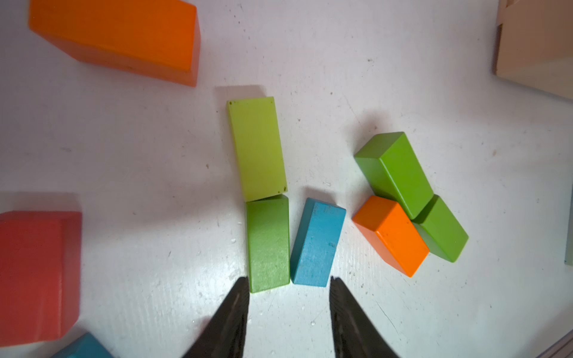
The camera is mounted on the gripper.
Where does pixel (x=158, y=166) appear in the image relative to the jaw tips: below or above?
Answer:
In the image, pixel (x=158, y=166) is above the jaw tips.
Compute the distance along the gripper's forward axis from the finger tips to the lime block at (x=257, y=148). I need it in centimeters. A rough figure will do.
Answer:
6 cm ahead.
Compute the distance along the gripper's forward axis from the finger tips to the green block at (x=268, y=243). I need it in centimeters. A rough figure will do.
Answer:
4 cm ahead.
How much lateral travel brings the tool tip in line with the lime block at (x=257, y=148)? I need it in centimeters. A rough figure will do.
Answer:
Roughly 2 cm left for the lime block at (x=257, y=148).
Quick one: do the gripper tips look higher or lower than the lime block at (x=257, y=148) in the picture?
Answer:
In the picture, the gripper tips appear lower than the lime block at (x=257, y=148).
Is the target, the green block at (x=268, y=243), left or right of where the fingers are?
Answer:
Should be left.
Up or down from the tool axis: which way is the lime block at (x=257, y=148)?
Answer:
For pointing at the lime block at (x=257, y=148), the required vertical shift in the tool frame is up.
